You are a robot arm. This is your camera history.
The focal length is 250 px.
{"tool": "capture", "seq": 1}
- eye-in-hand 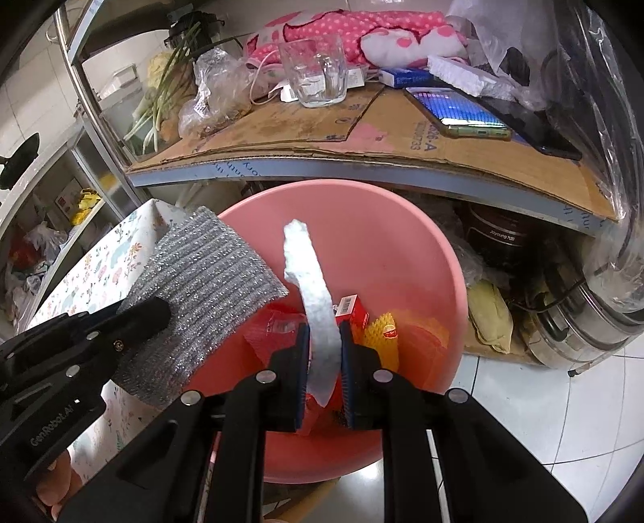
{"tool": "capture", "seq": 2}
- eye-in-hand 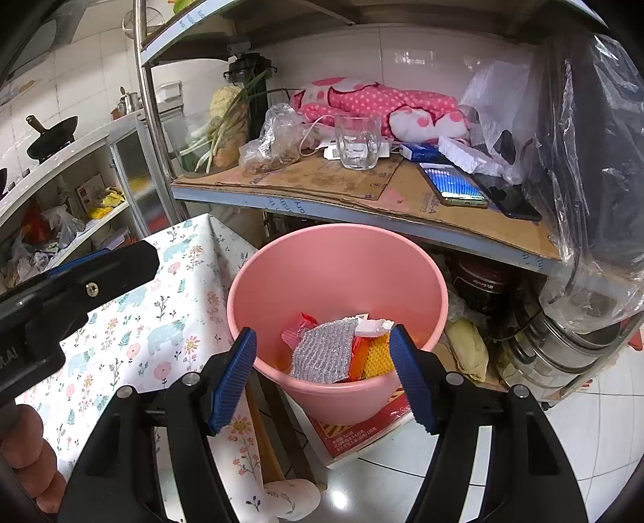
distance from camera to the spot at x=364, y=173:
38 centimeters
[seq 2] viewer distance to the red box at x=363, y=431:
32 centimeters
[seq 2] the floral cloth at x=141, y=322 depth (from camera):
24 centimeters
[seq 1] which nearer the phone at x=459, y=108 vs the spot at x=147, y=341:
the spot at x=147, y=341
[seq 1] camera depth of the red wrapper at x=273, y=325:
28 centimeters
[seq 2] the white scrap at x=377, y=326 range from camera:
33 centimeters
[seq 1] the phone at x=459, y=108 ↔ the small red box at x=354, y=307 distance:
25 centimeters
